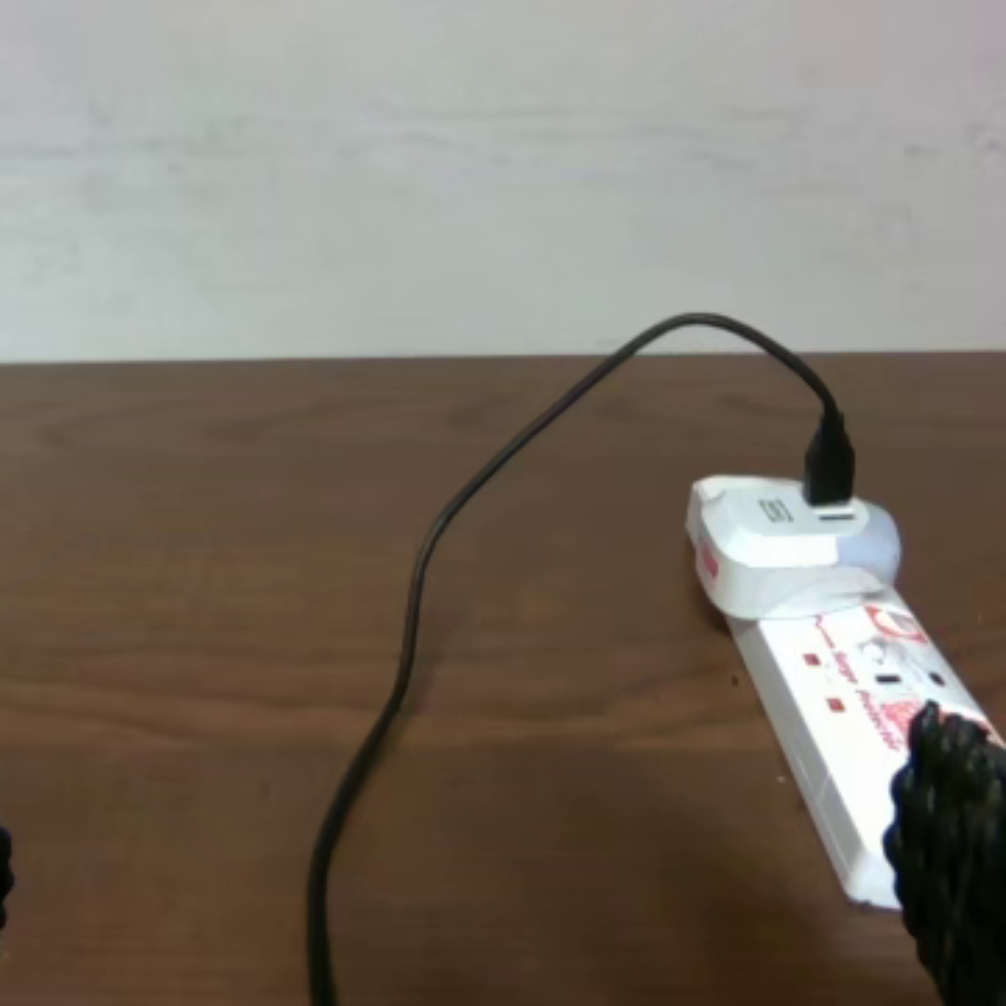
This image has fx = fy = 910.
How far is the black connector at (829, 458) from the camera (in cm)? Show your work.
Physical size ≈ 3.5 cm
Endpoints: (829, 412), (829, 504)
Size in the image = 504 - 412 = 92 px
Depth = focal length * physical size / size in the image = 910 * 3.5 / 92 = 34.6 cm
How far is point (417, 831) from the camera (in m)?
0.289
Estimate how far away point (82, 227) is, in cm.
57.5
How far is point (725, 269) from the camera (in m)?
0.582
